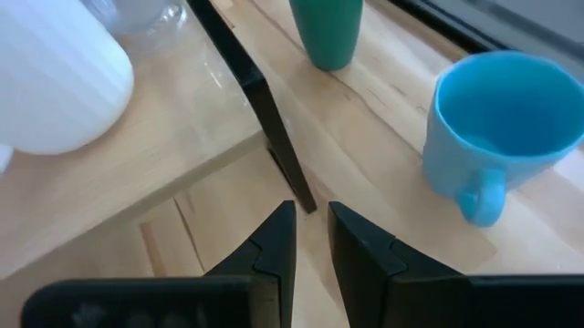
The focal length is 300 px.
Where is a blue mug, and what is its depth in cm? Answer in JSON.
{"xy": [505, 118], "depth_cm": 23.7}
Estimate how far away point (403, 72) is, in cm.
33.6
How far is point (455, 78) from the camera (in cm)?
21.5
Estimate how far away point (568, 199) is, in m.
0.240
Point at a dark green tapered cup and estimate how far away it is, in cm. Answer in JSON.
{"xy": [327, 18], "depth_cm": 28.5}
